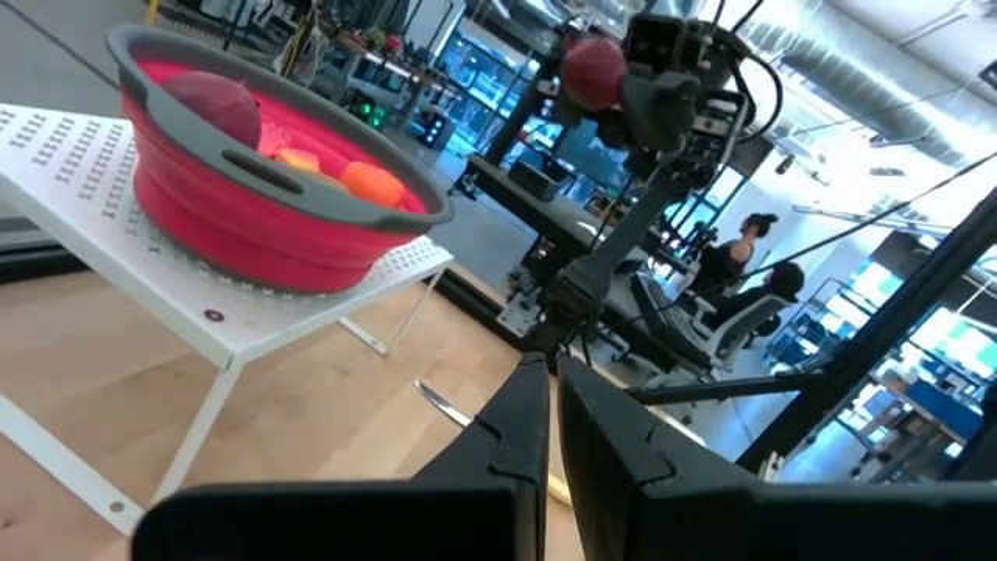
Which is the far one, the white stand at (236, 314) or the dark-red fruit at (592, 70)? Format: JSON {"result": "dark-red fruit"}
